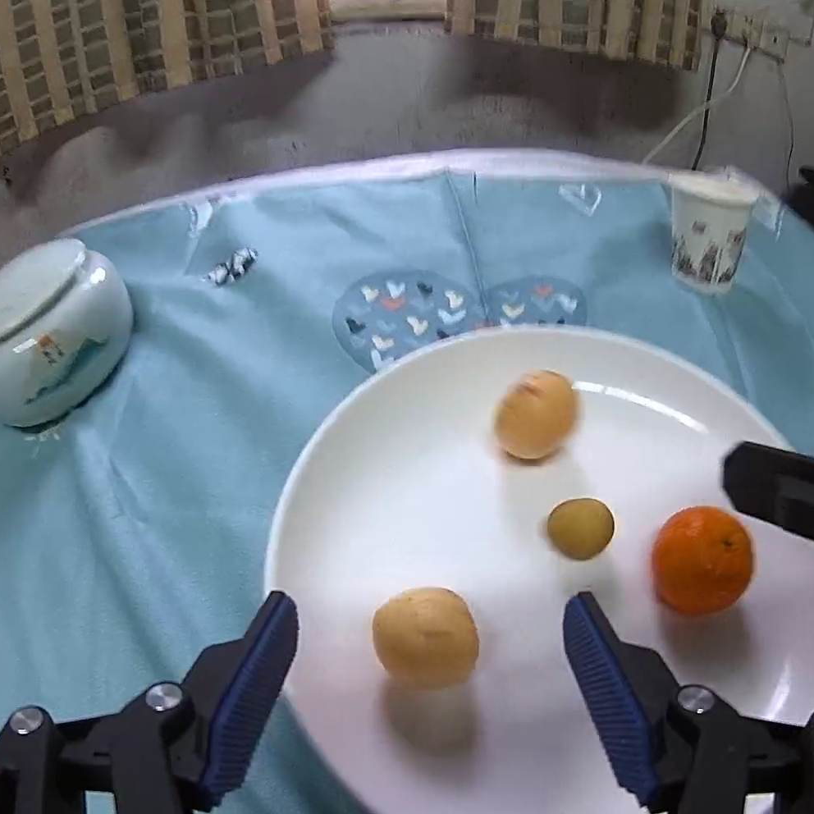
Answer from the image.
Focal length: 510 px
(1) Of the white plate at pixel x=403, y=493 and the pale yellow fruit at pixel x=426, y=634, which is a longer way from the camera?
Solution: The white plate is the more distant one.
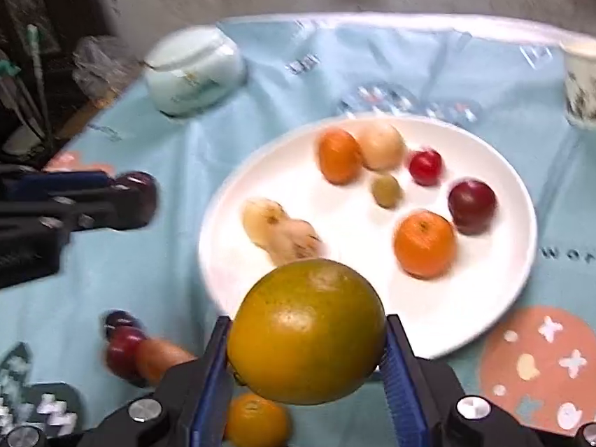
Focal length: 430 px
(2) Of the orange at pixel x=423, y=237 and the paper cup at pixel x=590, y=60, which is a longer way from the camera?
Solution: The paper cup is the more distant one.
